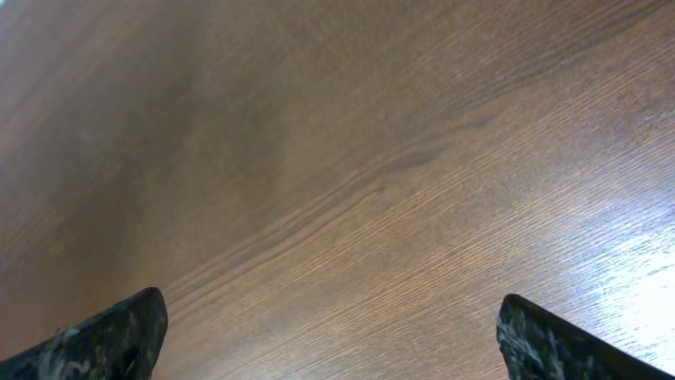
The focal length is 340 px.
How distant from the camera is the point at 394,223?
0.933ft

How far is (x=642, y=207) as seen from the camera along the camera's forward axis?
237 mm

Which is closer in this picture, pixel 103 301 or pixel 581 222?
pixel 581 222

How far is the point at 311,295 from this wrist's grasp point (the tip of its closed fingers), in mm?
222

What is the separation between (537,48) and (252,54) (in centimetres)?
23.5

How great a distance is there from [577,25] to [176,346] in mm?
451

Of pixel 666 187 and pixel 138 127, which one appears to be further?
pixel 138 127

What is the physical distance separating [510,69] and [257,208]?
0.239 m

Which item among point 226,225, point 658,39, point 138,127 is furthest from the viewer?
point 138,127

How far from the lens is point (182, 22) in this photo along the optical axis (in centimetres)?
33.2

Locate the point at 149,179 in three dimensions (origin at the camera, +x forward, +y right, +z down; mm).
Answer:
(351, -191, -9)

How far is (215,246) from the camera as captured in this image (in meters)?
0.333

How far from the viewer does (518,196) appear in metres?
0.259

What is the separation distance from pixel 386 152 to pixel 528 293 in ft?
0.507

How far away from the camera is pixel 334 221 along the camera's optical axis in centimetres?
29.8

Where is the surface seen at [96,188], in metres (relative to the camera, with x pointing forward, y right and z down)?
(0.371, -0.260, 0.000)

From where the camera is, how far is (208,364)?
0.341 metres

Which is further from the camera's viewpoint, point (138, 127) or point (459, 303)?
point (138, 127)

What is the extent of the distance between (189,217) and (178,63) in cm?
15.2

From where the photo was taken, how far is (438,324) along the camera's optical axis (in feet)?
0.914

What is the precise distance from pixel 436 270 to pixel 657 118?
0.610ft

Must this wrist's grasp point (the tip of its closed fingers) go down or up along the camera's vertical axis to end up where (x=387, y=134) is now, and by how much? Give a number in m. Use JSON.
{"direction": "up", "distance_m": 0.079}

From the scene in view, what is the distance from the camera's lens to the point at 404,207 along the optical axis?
0.925 ft

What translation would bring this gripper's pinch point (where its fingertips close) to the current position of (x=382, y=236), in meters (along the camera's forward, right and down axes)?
(0.193, 0.040, 0.006)

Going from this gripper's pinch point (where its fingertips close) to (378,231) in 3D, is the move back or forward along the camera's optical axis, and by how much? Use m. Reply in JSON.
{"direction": "forward", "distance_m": 0.194}

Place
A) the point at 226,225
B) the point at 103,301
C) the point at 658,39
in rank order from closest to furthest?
the point at 658,39 → the point at 226,225 → the point at 103,301

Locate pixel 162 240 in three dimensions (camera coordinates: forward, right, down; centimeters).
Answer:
(34.9, -17.6, 5.3)
